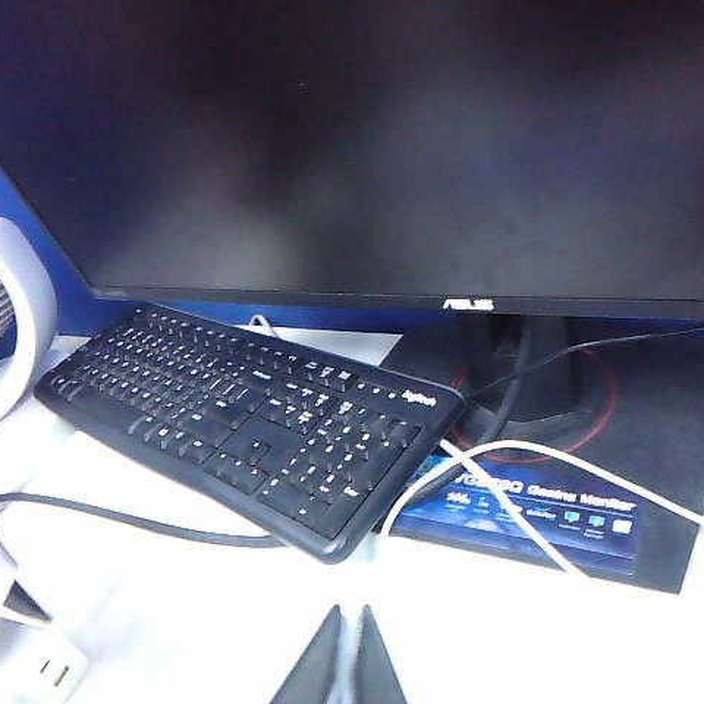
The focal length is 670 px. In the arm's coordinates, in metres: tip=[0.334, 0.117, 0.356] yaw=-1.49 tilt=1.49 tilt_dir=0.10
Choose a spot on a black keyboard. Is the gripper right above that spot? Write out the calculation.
Black keyboard: at (250, 424)
Going straight down, the gripper lands: below the image
Error right in the image ≈ -0.186 m
Error up in the image ≈ 0.323 m
Image right, in the arm's axes = (cos(yaw), sin(yaw)) = (cos(-1.49), sin(-1.49)) = (0.081, -0.997)
Image up, in the arm's axes = (-sin(yaw), cos(yaw)) = (0.997, 0.081)
Move = error right · image right + error up · image up = -0.186 · (0.081, -0.997) + 0.323 · (0.997, 0.081) = (0.307, 0.212) m
Target = tip + move = (0.334, 0.117) + (0.307, 0.212) = (0.641, 0.329) m
Distance to move = √(0.307² + 0.212²) = 0.373 m
Lined up (within 0.02 m)? 0.373 ≥ 0.02, so no
